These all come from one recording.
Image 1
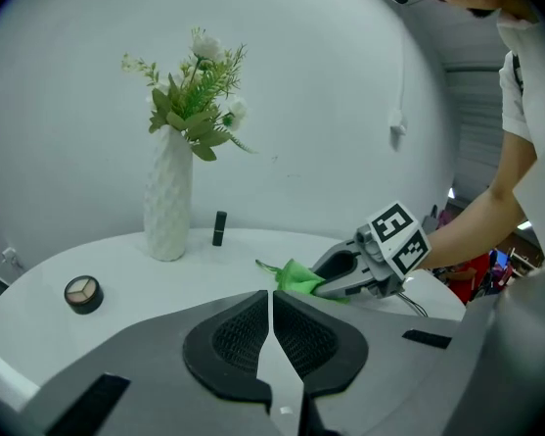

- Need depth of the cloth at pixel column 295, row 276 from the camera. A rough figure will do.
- Looks like 9 in.
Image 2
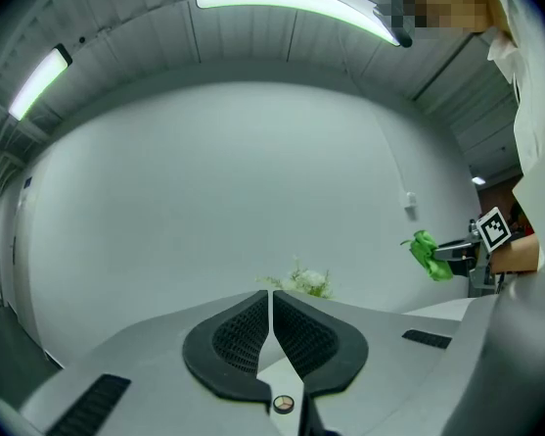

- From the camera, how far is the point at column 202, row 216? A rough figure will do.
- About 22 in.
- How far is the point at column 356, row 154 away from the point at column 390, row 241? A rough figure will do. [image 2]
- That's roughly 19 in.
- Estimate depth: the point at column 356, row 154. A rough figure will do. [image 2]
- Roughly 28 in from the viewpoint.
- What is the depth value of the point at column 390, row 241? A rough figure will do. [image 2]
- About 25 in.
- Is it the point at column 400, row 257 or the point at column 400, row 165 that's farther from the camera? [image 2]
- The point at column 400, row 165 is further.
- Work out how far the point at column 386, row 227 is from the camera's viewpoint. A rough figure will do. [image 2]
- I'd estimate 25 in.
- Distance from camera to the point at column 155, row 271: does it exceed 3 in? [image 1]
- Yes
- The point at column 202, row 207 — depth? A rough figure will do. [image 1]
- The camera is 15 in from the point at column 202, row 207.
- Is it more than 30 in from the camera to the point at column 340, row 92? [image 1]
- No
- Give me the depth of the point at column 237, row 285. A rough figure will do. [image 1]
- The point at column 237, row 285 sits about 9 in away.
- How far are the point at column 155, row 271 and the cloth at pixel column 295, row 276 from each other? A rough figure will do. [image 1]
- About 9 in.
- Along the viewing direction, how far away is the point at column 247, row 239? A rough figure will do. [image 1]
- Somewhere near 14 in.
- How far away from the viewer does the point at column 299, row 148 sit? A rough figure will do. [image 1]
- The camera is 16 in from the point at column 299, row 148.
